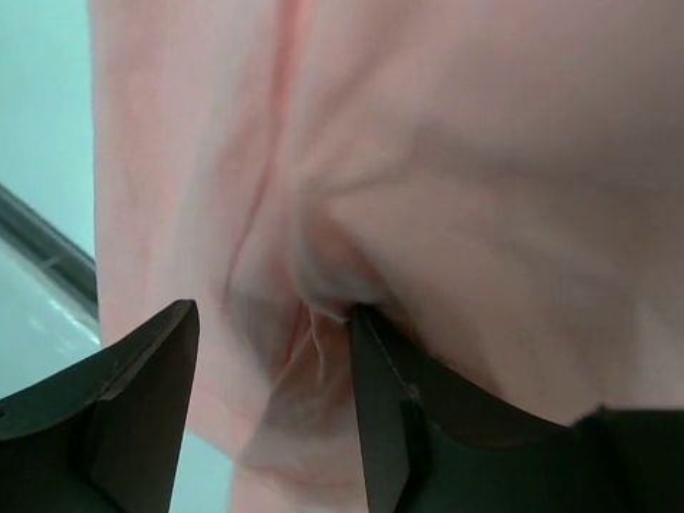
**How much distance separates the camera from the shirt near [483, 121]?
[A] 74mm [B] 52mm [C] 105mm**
C

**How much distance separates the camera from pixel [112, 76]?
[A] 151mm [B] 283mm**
A

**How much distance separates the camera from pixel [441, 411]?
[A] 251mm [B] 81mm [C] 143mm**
B

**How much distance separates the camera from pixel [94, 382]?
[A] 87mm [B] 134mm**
A

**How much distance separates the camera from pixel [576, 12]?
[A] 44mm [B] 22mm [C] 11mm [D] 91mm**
D

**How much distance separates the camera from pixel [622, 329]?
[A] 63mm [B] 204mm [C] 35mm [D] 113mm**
D

